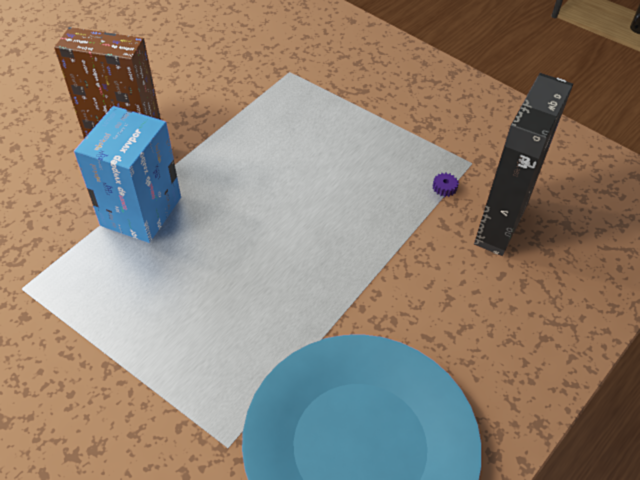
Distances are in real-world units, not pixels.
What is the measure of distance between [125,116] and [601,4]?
2163mm

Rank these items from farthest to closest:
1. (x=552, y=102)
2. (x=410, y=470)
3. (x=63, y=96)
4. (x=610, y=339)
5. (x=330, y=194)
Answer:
1. (x=63, y=96)
2. (x=330, y=194)
3. (x=610, y=339)
4. (x=552, y=102)
5. (x=410, y=470)

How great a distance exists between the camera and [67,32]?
30.10 inches

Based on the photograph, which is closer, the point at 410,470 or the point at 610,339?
the point at 410,470

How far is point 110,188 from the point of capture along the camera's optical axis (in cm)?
74.0

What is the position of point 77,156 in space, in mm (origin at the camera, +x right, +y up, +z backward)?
(-247, 85, -719)

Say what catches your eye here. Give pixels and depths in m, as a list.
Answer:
- gear (445, 184): 0.844 m

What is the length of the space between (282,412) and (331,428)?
0.048 m

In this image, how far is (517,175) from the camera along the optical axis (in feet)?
2.297

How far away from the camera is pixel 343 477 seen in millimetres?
632

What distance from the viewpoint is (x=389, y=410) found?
2.206 ft

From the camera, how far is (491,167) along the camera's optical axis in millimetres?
882

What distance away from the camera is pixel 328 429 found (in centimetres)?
65.9

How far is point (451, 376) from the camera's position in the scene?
70.1 centimetres

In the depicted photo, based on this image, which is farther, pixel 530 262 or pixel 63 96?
pixel 63 96

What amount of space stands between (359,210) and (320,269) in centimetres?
9.8

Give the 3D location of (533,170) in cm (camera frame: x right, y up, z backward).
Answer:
(20.7, 6.8, -68.6)

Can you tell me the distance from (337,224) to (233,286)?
144mm
